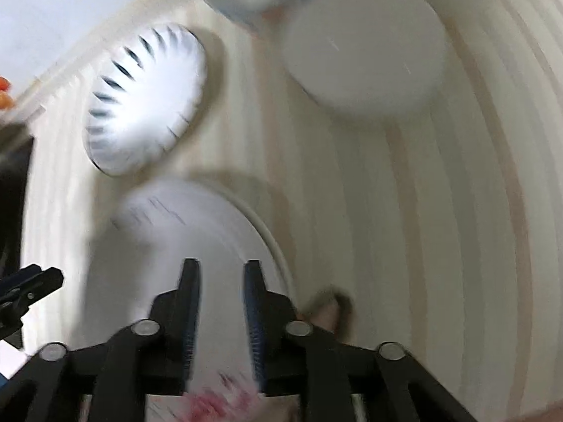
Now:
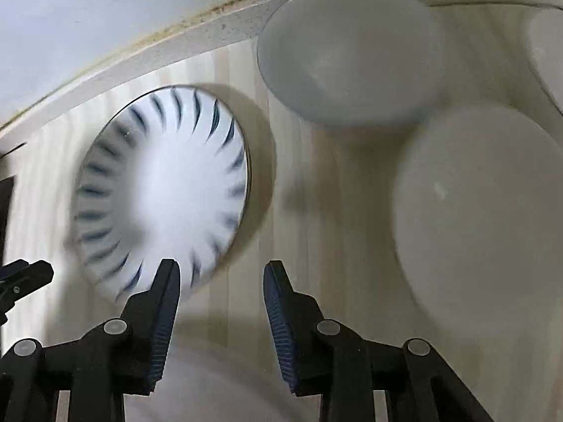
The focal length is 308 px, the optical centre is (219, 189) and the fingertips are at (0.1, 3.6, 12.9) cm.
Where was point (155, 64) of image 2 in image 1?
[142, 19]
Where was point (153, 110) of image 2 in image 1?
[142, 45]
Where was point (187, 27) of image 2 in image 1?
out of view
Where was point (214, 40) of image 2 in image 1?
out of view
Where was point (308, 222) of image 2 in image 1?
[248, 92]
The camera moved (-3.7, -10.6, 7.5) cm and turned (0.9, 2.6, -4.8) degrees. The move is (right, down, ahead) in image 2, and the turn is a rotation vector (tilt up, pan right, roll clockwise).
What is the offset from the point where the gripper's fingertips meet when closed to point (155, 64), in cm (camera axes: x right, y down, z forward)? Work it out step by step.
Same point in image 1: (142, 19)
Lens distortion: too large to triangulate
Depth ≈ 28.8 cm
Right of the camera ≈ -6.5 cm
Down from the camera ≈ -12.7 cm
Offset = (right, down, depth) - fingertips = (-6.5, -12.7, 28.8) - (0.1, 3.6, 12.9) = (-6.6, -16.3, 15.9) cm
Between the fingers? no
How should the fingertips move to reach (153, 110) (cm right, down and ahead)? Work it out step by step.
Same point in image 1: (142, 45)
Lens distortion: too large to triangulate
Depth ≈ 27.1 cm
Right of the camera ≈ -6.0 cm
Down from the camera ≈ -7.2 cm
Offset = (right, down, depth) - fingertips = (-6.0, -7.2, 27.1) - (0.1, 3.6, 12.9) = (-6.1, -10.8, 14.2) cm
Between the fingers? no
